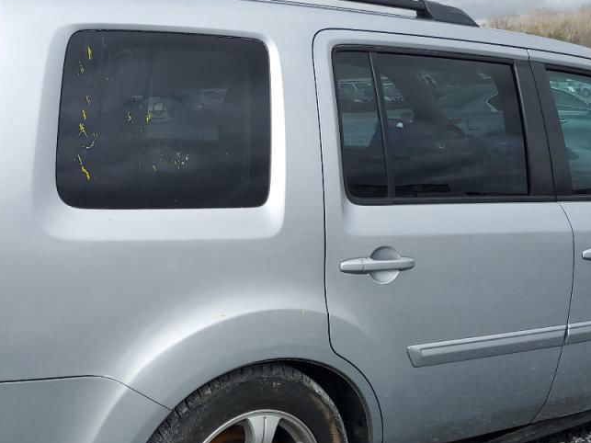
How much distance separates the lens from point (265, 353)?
2.54m

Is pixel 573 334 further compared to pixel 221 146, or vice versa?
pixel 573 334

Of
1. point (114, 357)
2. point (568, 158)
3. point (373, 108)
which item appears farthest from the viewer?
point (568, 158)

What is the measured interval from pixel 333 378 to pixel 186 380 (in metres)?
0.60

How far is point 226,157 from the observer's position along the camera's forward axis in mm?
2584

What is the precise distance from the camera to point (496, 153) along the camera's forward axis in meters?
3.21

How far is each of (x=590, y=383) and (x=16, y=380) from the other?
7.53ft

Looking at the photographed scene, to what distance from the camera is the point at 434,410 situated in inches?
121

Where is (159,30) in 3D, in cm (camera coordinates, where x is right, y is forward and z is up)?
(-37, 254, 52)

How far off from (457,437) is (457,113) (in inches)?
45.4

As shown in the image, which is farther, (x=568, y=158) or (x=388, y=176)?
(x=568, y=158)

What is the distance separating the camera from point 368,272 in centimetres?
277

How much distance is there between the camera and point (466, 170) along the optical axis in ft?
10.2

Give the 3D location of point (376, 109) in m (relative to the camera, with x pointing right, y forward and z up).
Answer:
(0.26, 2.90, 0.35)

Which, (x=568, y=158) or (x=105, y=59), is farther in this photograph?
(x=568, y=158)

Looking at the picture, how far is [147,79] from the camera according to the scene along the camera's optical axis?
250 cm

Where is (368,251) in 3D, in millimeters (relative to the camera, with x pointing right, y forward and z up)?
(222, 2764, -92)

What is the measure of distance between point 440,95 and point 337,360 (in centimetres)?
100

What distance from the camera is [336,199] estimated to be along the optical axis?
272 centimetres

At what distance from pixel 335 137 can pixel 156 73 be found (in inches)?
22.8

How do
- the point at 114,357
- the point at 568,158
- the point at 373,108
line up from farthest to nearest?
the point at 568,158
the point at 373,108
the point at 114,357

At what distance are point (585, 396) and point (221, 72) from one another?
79.2 inches

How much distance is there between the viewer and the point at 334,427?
9.12 ft
